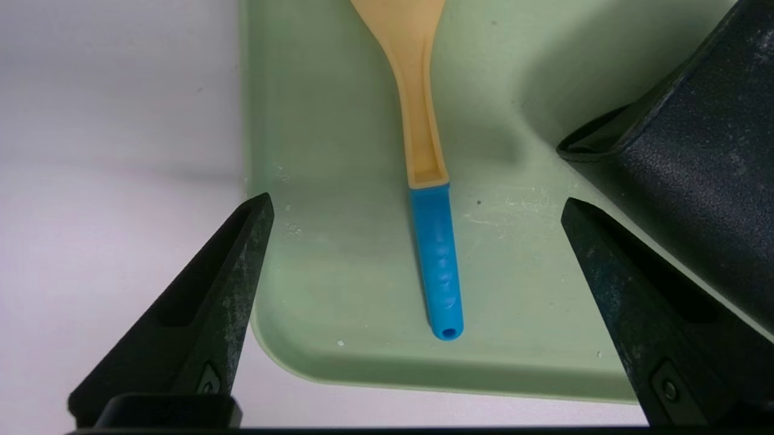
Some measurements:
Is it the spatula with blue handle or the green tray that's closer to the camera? The spatula with blue handle is closer.
